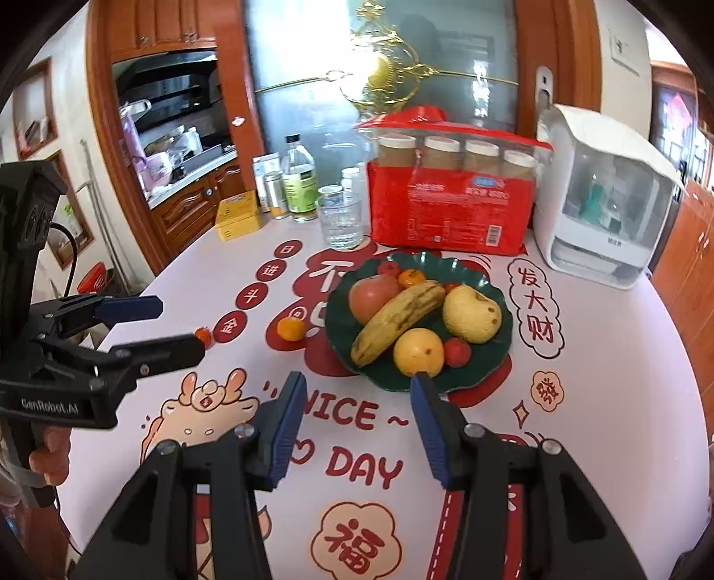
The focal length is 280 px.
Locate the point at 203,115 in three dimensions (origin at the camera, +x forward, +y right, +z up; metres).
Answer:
(1.513, -1.238, 1.534)

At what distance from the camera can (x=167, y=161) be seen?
1043mm

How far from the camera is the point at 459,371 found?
0.277 meters

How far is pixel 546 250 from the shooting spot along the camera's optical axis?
1.279 feet

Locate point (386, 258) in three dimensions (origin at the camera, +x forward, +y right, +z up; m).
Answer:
(0.416, 0.043, 0.076)

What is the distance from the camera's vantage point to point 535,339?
0.309 meters

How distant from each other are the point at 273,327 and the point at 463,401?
26.1 centimetres

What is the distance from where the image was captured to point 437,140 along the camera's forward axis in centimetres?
34.4

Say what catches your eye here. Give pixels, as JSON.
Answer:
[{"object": "frosted glass door panel", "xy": [383, 80]}]

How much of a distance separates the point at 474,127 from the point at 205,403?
546 millimetres

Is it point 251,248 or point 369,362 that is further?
point 251,248

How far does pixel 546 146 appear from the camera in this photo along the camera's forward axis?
30.8 cm

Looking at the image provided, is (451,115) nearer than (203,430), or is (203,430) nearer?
(203,430)

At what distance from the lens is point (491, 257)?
44.2 centimetres

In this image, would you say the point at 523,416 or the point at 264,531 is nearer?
the point at 264,531

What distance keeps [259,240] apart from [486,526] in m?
0.591

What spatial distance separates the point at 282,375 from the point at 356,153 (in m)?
0.506

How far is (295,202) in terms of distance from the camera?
549 millimetres
